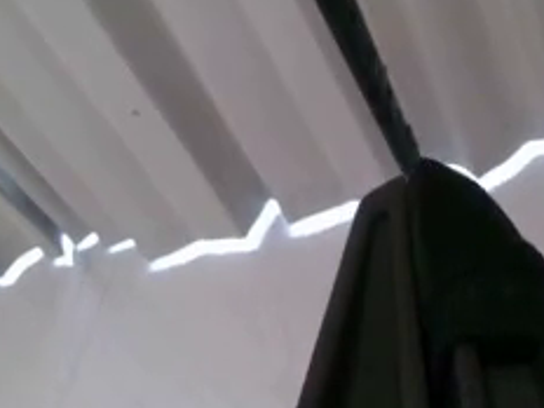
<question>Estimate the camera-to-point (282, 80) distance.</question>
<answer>1.48 m</answer>
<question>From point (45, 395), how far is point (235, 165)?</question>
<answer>0.63 m</answer>
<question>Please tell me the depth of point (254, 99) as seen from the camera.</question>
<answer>1.52 m</answer>
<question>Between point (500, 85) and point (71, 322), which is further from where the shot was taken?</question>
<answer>point (71, 322)</answer>
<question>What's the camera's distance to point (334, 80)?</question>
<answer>1.43 m</answer>
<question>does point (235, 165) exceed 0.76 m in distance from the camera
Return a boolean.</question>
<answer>true</answer>
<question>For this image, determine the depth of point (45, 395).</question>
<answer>1.64 m</answer>
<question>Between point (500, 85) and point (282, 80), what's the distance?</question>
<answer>0.42 m</answer>
